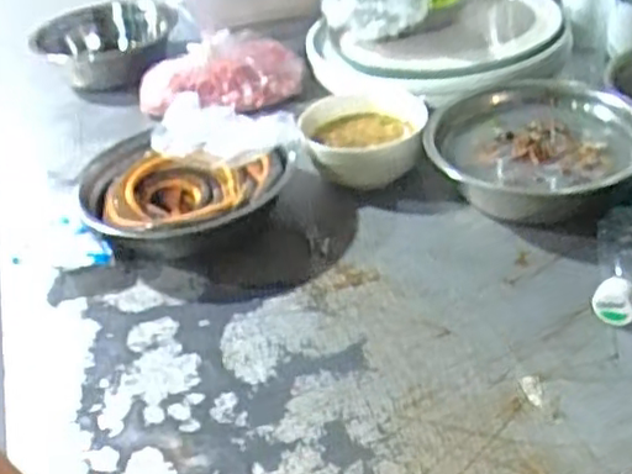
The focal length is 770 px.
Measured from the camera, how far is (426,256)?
0.671 metres

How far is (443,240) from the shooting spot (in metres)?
0.687

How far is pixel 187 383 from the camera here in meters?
0.582

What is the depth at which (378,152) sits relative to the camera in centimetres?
71.6

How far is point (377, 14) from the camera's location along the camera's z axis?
0.863 metres

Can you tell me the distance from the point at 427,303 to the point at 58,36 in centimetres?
72.4

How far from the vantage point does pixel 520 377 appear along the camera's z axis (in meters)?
0.545

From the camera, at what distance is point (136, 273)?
2.277 ft

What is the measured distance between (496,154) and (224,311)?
291mm

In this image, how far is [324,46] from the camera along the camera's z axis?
91.7cm

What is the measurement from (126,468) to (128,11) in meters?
0.748

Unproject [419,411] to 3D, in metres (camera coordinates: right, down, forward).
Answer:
(0.072, 0.122, 0.532)

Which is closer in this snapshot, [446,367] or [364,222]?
[446,367]

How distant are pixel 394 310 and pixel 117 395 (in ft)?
0.735

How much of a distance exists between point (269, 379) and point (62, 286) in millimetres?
237

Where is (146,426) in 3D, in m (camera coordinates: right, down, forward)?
(-0.121, 0.135, 0.553)

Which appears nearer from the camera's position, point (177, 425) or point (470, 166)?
point (177, 425)

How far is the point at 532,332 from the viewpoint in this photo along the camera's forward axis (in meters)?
0.577

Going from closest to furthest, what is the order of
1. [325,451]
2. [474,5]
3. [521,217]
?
[325,451]
[521,217]
[474,5]

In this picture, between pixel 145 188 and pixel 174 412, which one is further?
pixel 145 188

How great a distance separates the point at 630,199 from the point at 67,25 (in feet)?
2.576

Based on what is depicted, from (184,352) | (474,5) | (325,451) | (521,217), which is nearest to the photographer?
(325,451)

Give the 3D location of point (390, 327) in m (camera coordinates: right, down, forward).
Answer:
(0.059, 0.072, 0.608)
